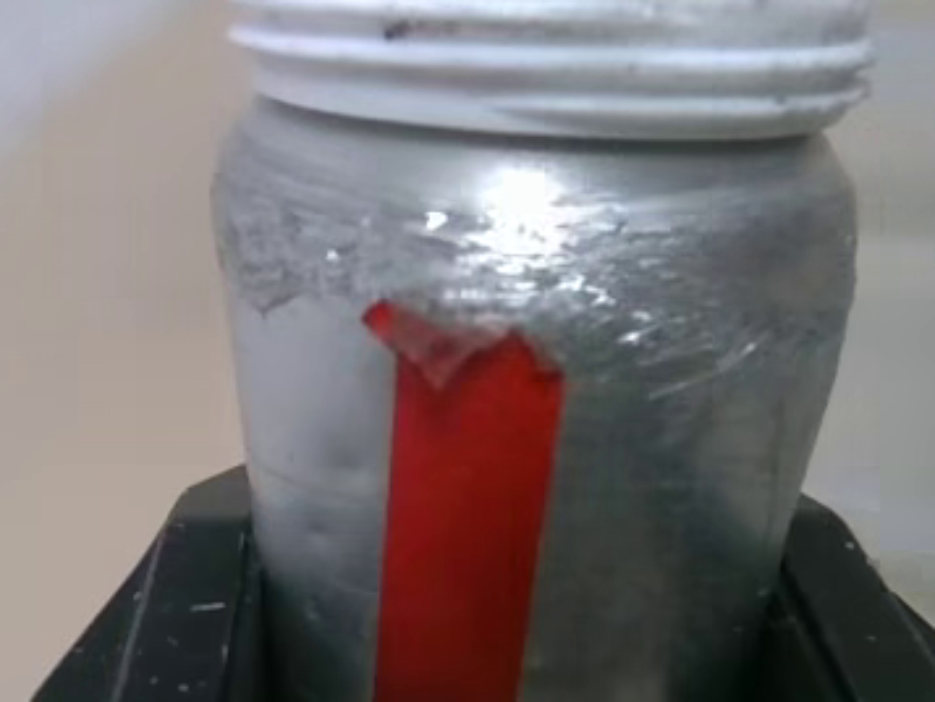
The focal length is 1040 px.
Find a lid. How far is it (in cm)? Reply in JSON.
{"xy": [485, 37], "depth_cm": 5.7}
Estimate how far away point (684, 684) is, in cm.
6.9
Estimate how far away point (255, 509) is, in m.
0.074
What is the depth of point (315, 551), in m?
0.068
